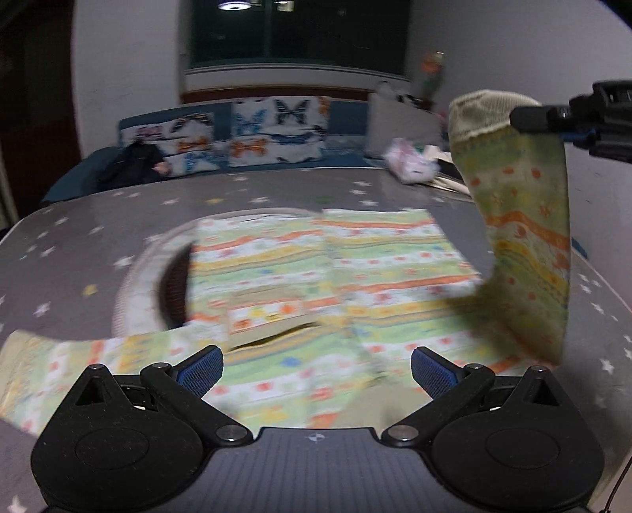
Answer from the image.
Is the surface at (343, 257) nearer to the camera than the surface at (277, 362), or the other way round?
surface at (277, 362)

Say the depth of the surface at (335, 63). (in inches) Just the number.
85.8

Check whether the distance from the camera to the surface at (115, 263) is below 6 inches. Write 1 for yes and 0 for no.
0

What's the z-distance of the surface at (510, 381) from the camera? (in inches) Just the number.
3.2

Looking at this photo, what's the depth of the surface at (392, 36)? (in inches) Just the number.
81.8

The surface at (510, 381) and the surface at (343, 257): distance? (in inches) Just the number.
10.5

